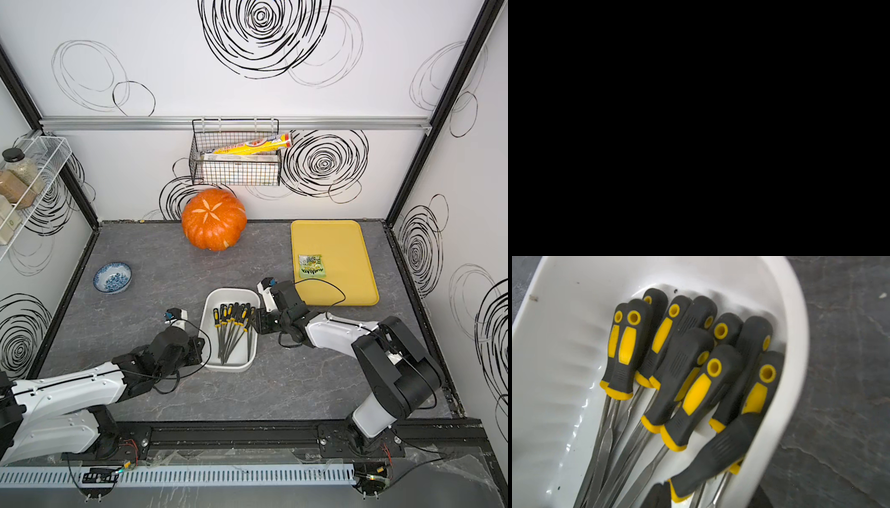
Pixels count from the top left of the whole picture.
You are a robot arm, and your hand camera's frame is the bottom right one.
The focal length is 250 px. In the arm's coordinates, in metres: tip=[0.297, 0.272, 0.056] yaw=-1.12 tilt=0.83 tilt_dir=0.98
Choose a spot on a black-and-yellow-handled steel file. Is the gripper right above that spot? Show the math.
Black-and-yellow-handled steel file: at (723, 450)
Going straight down, the gripper lands at: (732, 480)
Offset right in the picture ≈ 0.000 m
Offset up in the picture ≈ 0.013 m
Picture right, in the arm's axes = (cos(yaw), sin(yaw)) = (cos(-1.12), sin(-1.12)) = (0.436, -0.900)
Picture up, in the arm's axes = (-sin(yaw), cos(yaw)) = (0.900, 0.436)
Move = offset right × picture right + offset up × picture up = 0.000 × (0.436, -0.900) + 0.013 × (0.900, 0.436) = (0.012, 0.006) m
Target = tip + move = (0.297, 0.272) + (0.012, 0.006) = (0.309, 0.278) m
Distance to move = √(0.012² + 0.006²) = 0.013 m
Lined up (within 0.02 m)? 0.013 < 0.02, so yes
